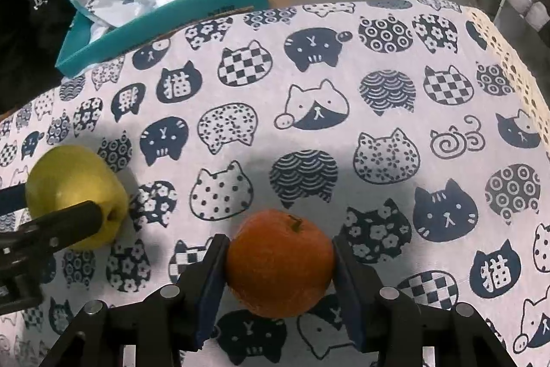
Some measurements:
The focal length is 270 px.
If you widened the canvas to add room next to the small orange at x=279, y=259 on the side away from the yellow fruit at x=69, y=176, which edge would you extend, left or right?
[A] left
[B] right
B
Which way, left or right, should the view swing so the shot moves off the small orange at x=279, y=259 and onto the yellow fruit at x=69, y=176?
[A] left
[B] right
A
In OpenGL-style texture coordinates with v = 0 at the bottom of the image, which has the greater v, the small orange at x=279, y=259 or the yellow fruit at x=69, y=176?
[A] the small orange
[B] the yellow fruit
B
